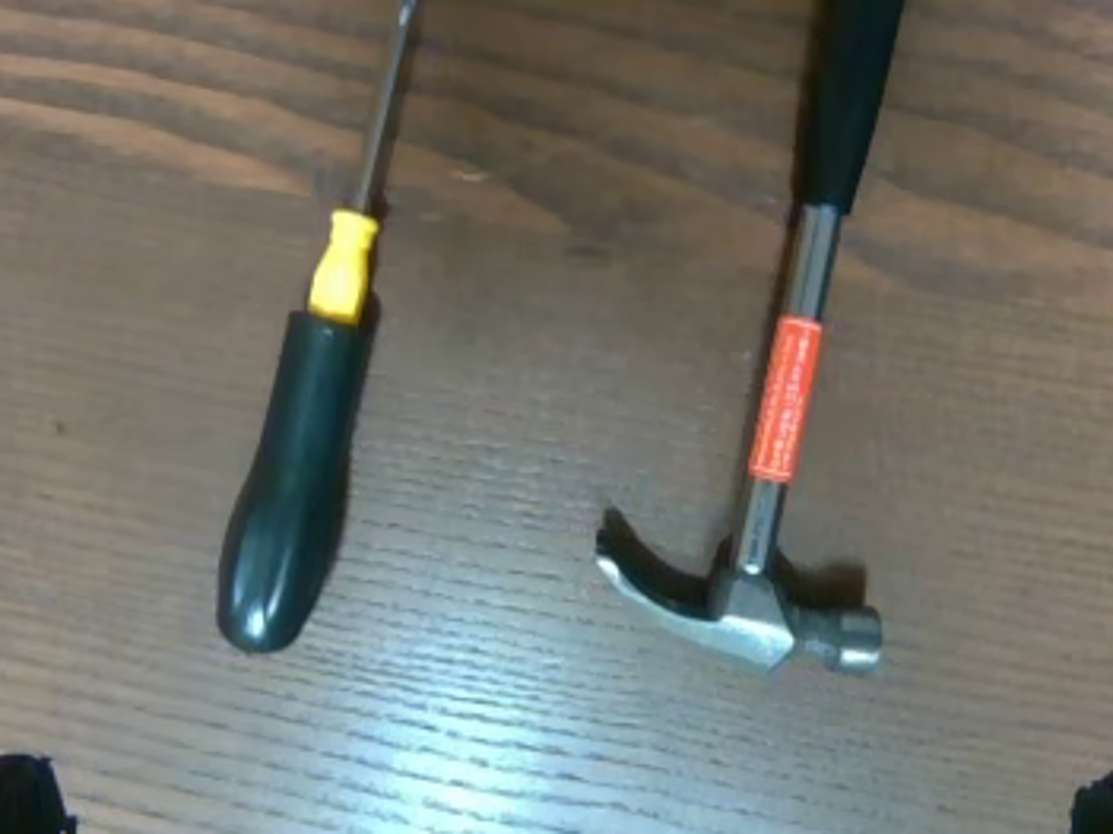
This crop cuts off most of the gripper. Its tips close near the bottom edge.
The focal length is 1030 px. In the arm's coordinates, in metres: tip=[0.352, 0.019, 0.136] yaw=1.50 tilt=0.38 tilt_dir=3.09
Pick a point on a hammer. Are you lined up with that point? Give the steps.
Hammer: at (772, 489)
Going straight down, the gripper lands at: (573, 555)
Offset right in the picture: about 0.043 m
Offset up in the picture: about 0.017 m
Picture right, in the arm's axes = (cos(yaw), sin(yaw)) = (cos(1.50), sin(1.50)) = (0.071, 0.997)
Picture up, in the arm's axes = (-sin(yaw), cos(yaw)) = (-0.997, 0.071)
Move = offset right * picture right + offset up * picture up = 0.043 * (0.071, 0.997) + 0.017 * (-0.997, 0.071) = (-0.014, 0.044) m
New position = tip + move = (0.352, 0.019) + (-0.014, 0.044) = (0.338, 0.063) m
Length of the move = sqrt((-0.014)^2 + 0.044^2) = 0.046 m
Lined up (within 0.02 m)? 0.046 >= 0.02, so no
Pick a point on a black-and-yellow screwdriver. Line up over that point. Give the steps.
Black-and-yellow screwdriver: at (305, 429)
Going straight down, the gripper lands at: (573, 555)
Offset right in the picture: about -0.059 m
Offset up in the picture: about 0.029 m
Picture right, in the arm's axes = (cos(yaw), sin(yaw)) = (cos(1.50), sin(1.50)) = (0.071, 0.997)
Picture up, in the arm's axes = (-sin(yaw), cos(yaw)) = (-0.997, 0.071)
Move = offset right * picture right + offset up * picture up = -0.059 * (0.071, 0.997) + 0.029 * (-0.997, 0.071) = (-0.033, -0.057) m
New position = tip + move = (0.352, 0.019) + (-0.033, -0.057) = (0.319, -0.038) m
Length of the move = sqrt((-0.033)^2 + (-0.057)^2) = 0.066 m
Lined up to begin with (within 0.02 m)? 0.066 >= 0.02, so no
